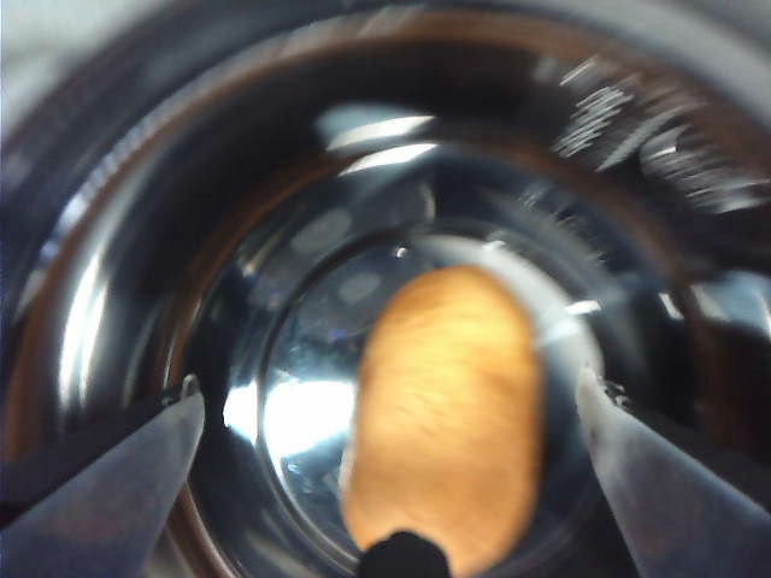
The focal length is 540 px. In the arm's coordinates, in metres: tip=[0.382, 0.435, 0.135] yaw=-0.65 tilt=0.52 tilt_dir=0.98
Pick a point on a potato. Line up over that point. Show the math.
Potato: pixel (446, 411)
Spot straight below the gripper: (395, 390)
Gap right in the picture ≈ 0.014 m
Gap up in the picture ≈ -0.005 m
Picture right, in the arm's axes = (cos(yaw), sin(yaw)) = (cos(-0.65), sin(-0.65)) = (0.796, -0.605)
Picture up, in the arm's axes = (-sin(yaw), cos(yaw)) = (0.605, 0.796)
Move = gap right × picture right + gap up × picture up = 0.014 × (0.796, -0.605) + (-0.005) × (0.605, 0.796) = (0.008, -0.012) m
Goal = tip + move = (0.382, 0.435) + (0.008, -0.012) = (0.390, 0.423) m
Distance to move = √(0.008² + (-0.012)²) = 0.014 m
Lined up before the move (within 0.02 m)? 0.014 < 0.02, so yes
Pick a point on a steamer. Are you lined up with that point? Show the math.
Steamer: pixel (146, 241)
Spot straight below the gripper: (395, 390)
Gap right in the picture ≈ -0.073 m
Gap up in the picture ≈ 0.042 m
Picture right, in the arm's axes = (cos(yaw), sin(yaw)) = (cos(-0.65), sin(-0.65)) = (0.796, -0.605)
Picture up, in the arm's axes = (-sin(yaw), cos(yaw)) = (0.605, 0.796)
Move = gap right × picture right + gap up × picture up = -0.073 × (0.796, -0.605) + 0.042 × (0.605, 0.796) = (-0.033, 0.078) m
Goal = tip + move = (0.382, 0.435) + (-0.033, 0.078) = (0.349, 0.513) m
Distance to move = √((-0.033)² + 0.078²) = 0.085 m
Lined up (within 0.02 m)? 0.085 ≥ 0.02, so no
